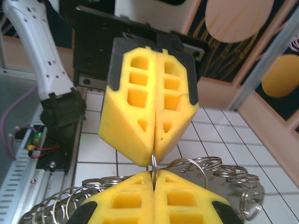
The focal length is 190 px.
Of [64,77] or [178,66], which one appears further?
[64,77]

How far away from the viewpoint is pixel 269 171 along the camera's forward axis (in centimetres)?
63.3

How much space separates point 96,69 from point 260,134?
0.868 meters

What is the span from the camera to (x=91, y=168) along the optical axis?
1.476 feet

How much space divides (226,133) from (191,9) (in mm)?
476

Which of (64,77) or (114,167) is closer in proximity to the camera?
(64,77)

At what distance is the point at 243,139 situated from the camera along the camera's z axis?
732 mm

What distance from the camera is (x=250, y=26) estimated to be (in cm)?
70.1

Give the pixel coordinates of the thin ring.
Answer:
(153, 163)

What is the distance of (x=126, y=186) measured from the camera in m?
0.075

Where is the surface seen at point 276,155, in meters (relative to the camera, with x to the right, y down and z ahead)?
(0.505, 0.163, 0.724)

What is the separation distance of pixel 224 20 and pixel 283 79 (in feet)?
1.126

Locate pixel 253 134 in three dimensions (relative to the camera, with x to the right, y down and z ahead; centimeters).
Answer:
(44.8, 8.9, 78.5)

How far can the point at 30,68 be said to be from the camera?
0.655 meters

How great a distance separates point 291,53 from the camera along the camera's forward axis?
0.722m

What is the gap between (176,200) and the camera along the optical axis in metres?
0.072

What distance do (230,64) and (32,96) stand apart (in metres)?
0.769

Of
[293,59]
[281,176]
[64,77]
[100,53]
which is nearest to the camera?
[100,53]
